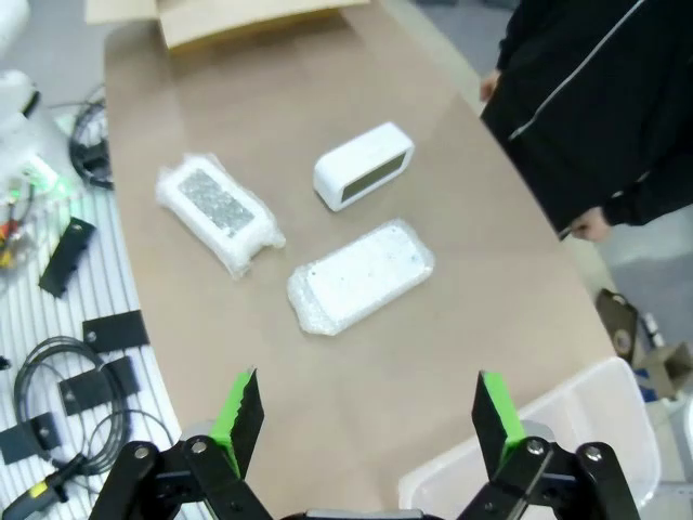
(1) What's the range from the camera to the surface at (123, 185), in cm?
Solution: 55.3 cm.
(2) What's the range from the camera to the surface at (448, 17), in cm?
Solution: 189.1 cm.
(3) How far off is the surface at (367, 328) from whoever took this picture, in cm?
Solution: 47.4 cm.
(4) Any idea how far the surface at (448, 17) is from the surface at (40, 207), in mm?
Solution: 2214 mm.
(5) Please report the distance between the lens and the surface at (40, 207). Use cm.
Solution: 63.7 cm.
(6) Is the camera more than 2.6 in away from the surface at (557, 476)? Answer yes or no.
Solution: Yes.
